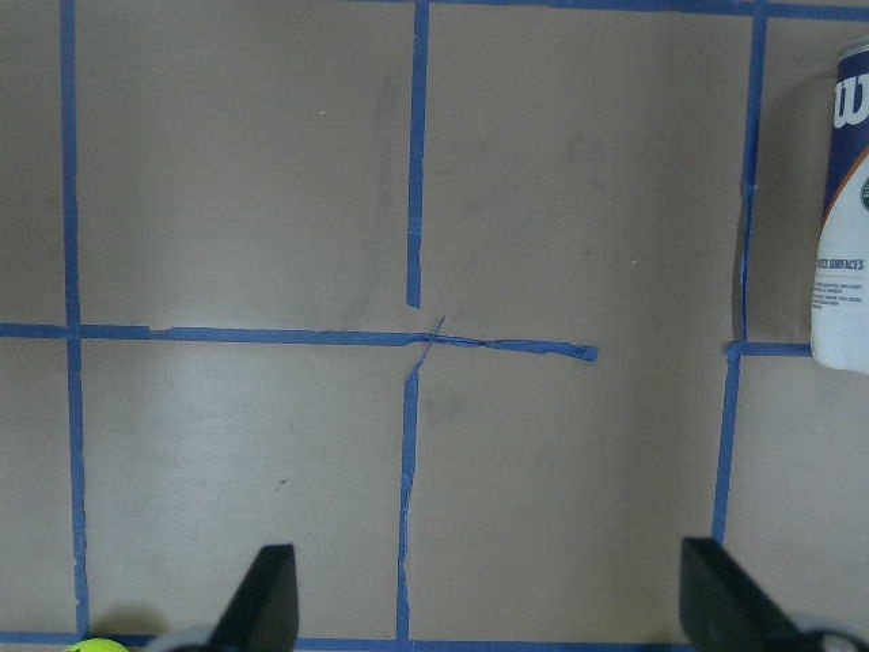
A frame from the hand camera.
Query: lateral offset of the can near <839, 299> from the gripper fingers?
a) right by 24.8 centimetres
b) left by 24.8 centimetres
Result: a
Query: By how much should the gripper move forward to bring its tips level with the can near <839, 299>?
a) 25.9 centimetres
b) 15.8 centimetres
Result: a
